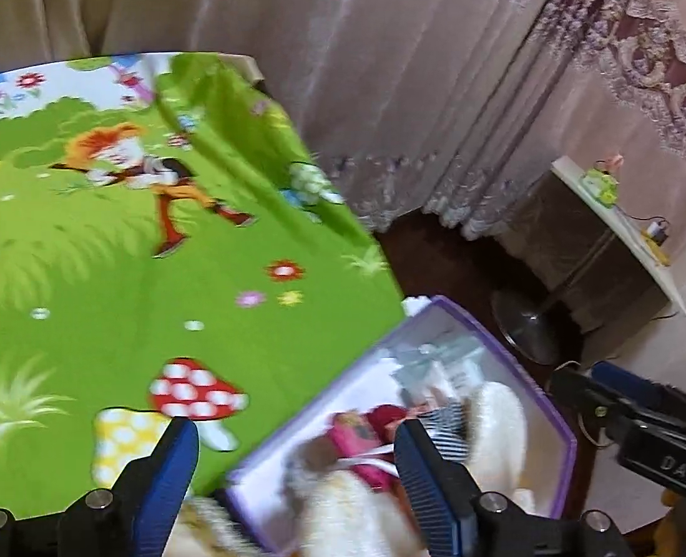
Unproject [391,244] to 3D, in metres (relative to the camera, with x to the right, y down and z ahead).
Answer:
(0.204, -0.142, 1.600)

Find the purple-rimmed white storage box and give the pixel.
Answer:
[560, 435]

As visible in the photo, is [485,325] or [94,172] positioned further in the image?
[485,325]

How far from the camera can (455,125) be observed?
1366mm

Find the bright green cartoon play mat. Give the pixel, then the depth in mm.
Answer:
(51, 279), 240 mm

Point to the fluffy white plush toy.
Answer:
(494, 428)

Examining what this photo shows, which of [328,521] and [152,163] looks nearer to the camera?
[328,521]

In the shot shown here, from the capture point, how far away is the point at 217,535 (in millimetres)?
161

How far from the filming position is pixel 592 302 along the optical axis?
1.643m

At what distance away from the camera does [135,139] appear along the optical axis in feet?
1.359

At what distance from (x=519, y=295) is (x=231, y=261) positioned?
1.700m

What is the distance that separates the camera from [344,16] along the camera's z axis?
636 millimetres

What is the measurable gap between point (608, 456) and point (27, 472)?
5.510ft

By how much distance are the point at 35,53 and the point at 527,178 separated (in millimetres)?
1784

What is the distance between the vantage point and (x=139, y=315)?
0.837 feet

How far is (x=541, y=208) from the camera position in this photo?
1.670 m

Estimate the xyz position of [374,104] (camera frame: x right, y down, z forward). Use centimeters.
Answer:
(8.3, -41.5, 85.1)

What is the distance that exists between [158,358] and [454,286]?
1497 millimetres

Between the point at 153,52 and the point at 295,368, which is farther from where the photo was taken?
the point at 153,52

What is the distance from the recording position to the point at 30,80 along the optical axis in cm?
38.3
